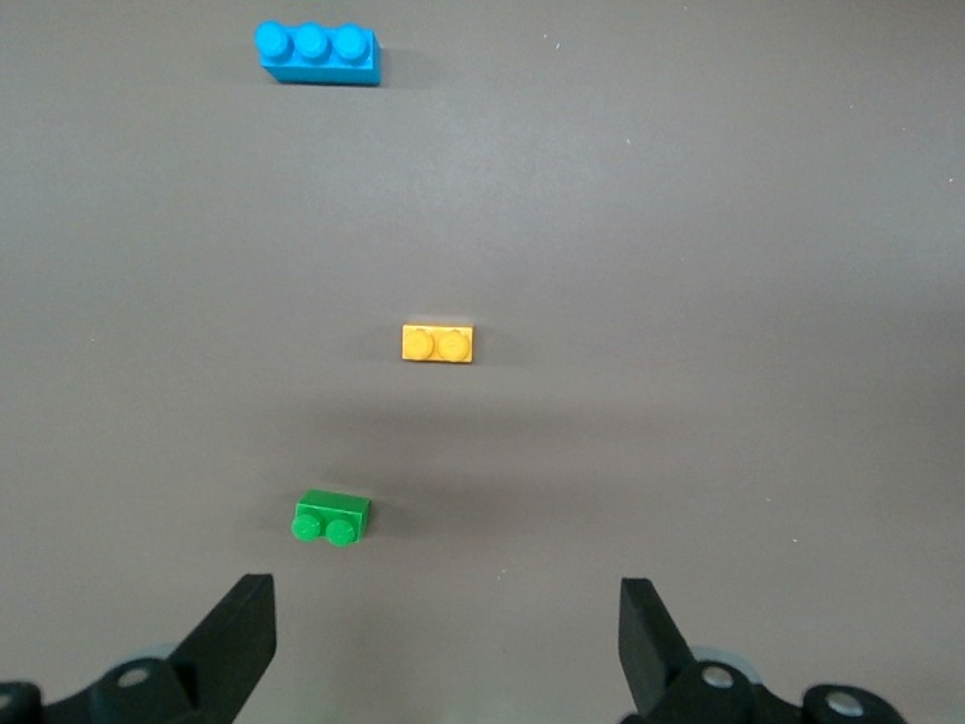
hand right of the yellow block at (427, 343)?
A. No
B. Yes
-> B.
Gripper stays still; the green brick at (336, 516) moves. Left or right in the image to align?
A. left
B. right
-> B.
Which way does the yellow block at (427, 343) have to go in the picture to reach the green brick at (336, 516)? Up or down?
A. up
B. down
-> B.
